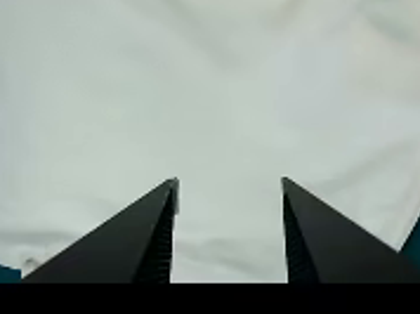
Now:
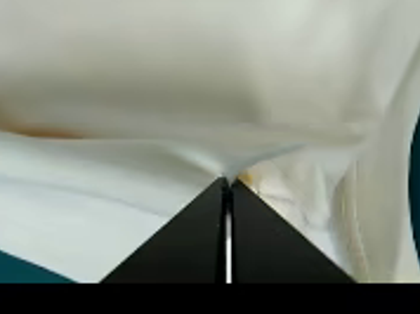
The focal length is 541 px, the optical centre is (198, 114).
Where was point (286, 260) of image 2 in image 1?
on the gripper
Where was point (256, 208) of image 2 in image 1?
on the gripper
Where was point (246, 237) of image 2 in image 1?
on the gripper
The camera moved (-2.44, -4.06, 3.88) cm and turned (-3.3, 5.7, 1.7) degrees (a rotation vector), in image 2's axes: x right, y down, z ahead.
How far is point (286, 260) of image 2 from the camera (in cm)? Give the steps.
Match in image 1: it moves with the camera, so can't triangulate
Depth ≈ 11.1 cm
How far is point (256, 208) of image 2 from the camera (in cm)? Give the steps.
Match in image 1: it moves with the camera, so can't triangulate
Depth ≈ 14.2 cm
